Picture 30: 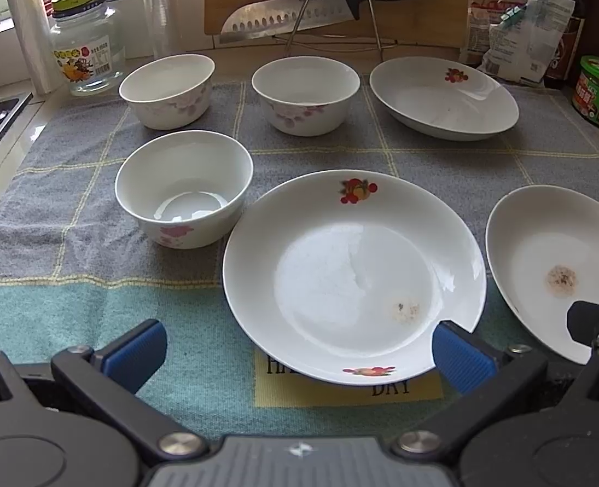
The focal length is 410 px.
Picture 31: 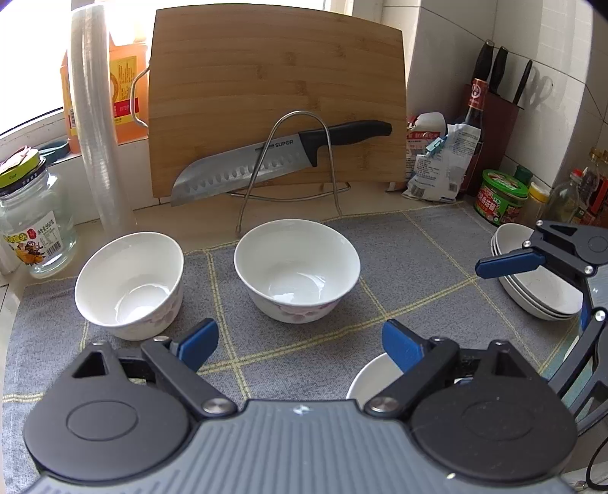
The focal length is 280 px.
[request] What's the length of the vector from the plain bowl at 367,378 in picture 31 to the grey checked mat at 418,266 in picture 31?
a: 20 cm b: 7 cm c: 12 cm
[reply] a
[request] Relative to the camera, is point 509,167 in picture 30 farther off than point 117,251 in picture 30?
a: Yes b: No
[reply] a
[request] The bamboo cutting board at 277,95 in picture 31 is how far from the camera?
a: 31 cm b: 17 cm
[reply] a
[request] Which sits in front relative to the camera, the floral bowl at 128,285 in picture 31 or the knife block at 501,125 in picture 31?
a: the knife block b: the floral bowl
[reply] b
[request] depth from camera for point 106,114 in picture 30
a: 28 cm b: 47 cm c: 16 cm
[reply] b
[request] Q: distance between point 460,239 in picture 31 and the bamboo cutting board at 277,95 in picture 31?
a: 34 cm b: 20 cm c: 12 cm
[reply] a
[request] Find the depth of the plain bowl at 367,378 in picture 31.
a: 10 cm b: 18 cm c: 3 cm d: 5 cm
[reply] b
